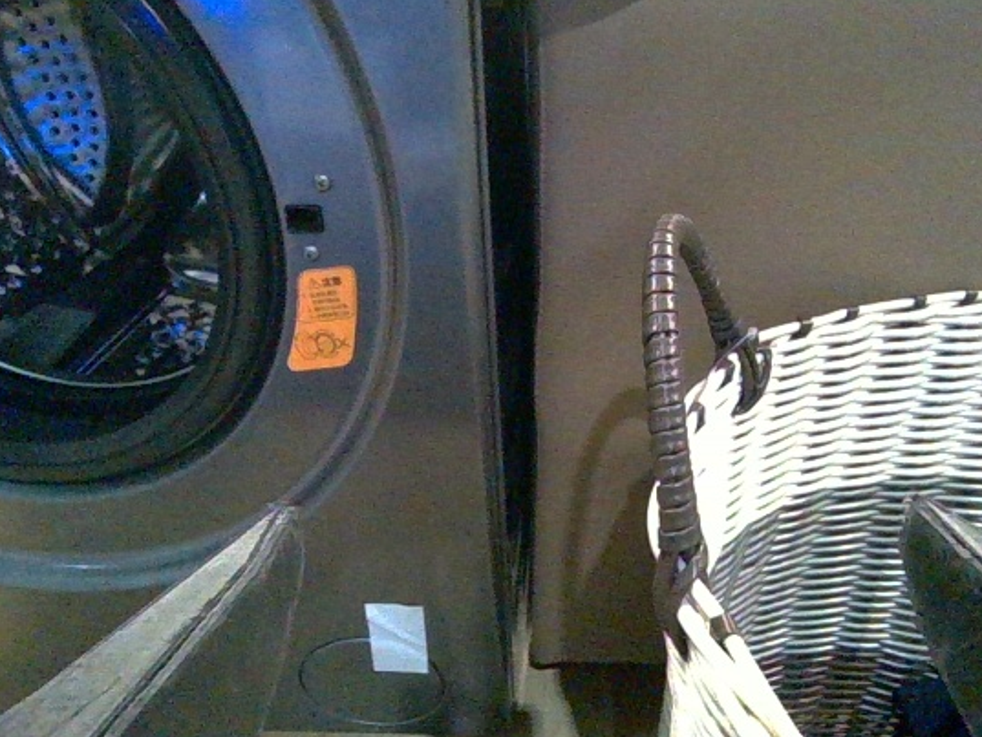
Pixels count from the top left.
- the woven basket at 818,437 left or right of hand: right
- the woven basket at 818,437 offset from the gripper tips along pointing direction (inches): 9.1
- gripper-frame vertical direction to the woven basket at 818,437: down
